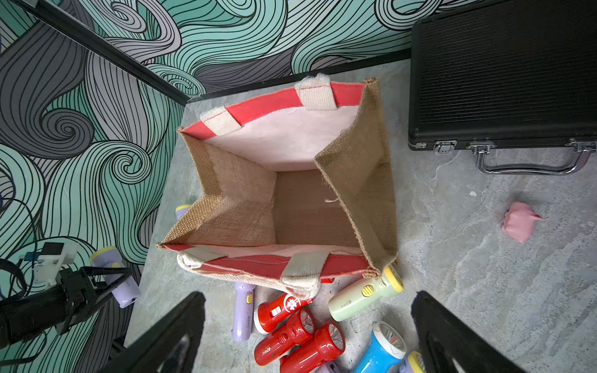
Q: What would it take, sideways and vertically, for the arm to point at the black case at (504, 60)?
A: 282 mm to the right and 103 mm up, then it's aligned.
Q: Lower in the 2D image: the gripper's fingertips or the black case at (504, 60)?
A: In the 2D image, the gripper's fingertips appear lower than the black case at (504, 60).
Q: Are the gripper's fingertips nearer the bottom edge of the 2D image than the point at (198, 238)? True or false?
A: True.
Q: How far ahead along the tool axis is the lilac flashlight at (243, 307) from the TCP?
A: Around 213 mm forward.
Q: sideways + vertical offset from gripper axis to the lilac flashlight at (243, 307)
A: Move the gripper 123 mm to the left and 311 mm down.
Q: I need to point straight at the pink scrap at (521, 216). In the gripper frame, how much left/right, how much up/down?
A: The in-plane displacement from the gripper axis to the pink scrap at (521, 216) amounts to 285 mm to the right and 70 mm down.
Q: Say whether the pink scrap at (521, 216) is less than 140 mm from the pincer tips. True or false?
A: false
